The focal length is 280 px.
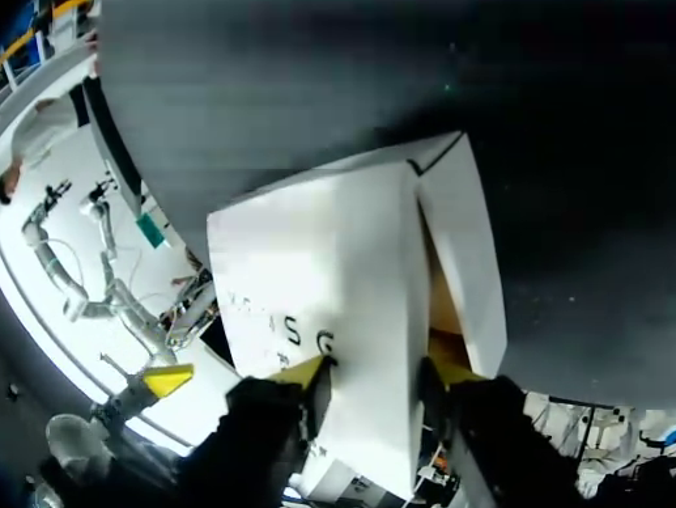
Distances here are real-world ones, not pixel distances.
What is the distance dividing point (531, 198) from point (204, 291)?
200.0cm

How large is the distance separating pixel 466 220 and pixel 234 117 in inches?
6.40

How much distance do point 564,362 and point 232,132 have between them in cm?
28.5

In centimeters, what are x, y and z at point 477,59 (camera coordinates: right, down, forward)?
(4.3, -6.4, 6.4)

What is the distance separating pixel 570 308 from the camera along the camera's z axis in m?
0.100

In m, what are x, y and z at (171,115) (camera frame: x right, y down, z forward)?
(-0.180, -0.142, 0.223)

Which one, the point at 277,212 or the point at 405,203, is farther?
the point at 277,212

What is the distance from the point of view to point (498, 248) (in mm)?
110

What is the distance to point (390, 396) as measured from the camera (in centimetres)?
9.5

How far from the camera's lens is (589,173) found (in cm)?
6.2

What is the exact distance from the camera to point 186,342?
155.6 centimetres

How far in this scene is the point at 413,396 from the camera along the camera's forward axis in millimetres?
93

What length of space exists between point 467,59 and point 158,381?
0.241 m

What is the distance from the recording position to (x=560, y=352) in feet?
0.404

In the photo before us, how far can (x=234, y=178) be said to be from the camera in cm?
22.3

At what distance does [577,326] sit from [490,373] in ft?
0.187

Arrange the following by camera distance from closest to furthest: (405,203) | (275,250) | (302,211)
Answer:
(405,203) < (302,211) < (275,250)

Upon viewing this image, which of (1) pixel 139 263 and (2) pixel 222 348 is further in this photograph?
(1) pixel 139 263

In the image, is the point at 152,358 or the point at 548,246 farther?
the point at 152,358

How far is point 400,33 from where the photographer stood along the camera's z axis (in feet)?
0.238

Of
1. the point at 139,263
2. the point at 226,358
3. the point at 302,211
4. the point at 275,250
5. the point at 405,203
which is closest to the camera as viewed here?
the point at 405,203

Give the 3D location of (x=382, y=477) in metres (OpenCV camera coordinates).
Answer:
(0.020, 0.124, 0.114)

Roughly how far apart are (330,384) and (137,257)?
9.593 ft
